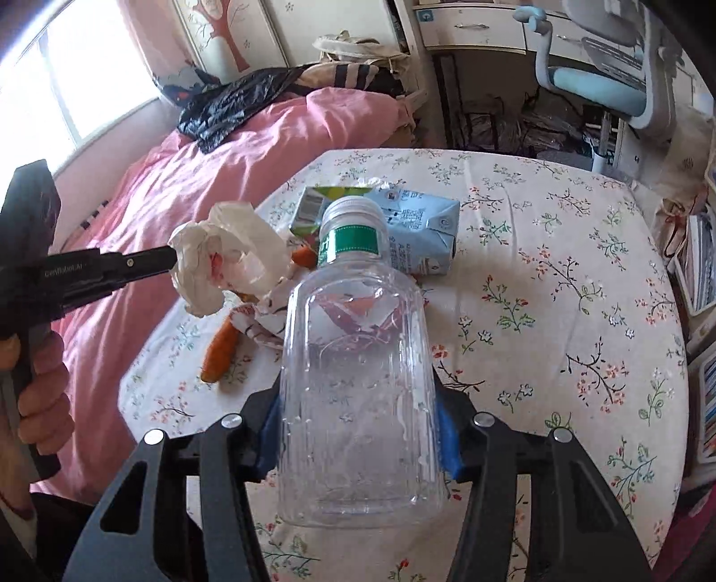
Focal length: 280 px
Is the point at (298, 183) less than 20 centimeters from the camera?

no

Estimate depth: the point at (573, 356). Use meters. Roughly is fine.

about 0.14 meters

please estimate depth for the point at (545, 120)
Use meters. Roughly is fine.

about 0.88 meters

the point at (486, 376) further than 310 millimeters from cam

no

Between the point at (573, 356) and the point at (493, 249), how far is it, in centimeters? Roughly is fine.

about 11 centimeters

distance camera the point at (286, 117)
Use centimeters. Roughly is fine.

about 50 centimeters

